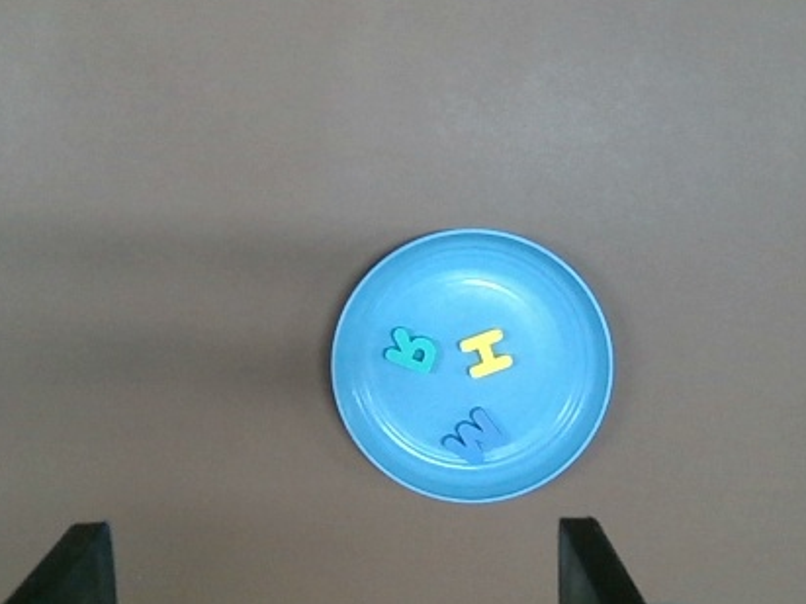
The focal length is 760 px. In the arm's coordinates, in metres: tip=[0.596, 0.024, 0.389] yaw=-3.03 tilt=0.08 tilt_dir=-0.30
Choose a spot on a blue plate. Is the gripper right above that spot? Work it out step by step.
Blue plate: pixel (472, 350)
Where the gripper would land: (406, 292)
Offset right in the picture ≈ 0.047 m
Offset up in the picture ≈ -0.044 m
Picture right, in the arm's axes = (cos(yaw), sin(yaw)) = (cos(-3.03), sin(-3.03)) = (-0.994, -0.111)
Picture up, in the arm's axes = (-sin(yaw), cos(yaw)) = (0.111, -0.994)
Move = offset right * picture right + offset up * picture up = 0.047 * (-0.994, -0.111) + (-0.044) * (0.111, -0.994) = (-0.052, 0.039) m
New position = tip + move = (0.596, 0.024) + (-0.052, 0.039) = (0.544, 0.063) m
Length of the move = sqrt((-0.052)^2 + 0.039^2) = 0.065 m
Lined up (within 0.02 m)? 0.065 >= 0.02, so no
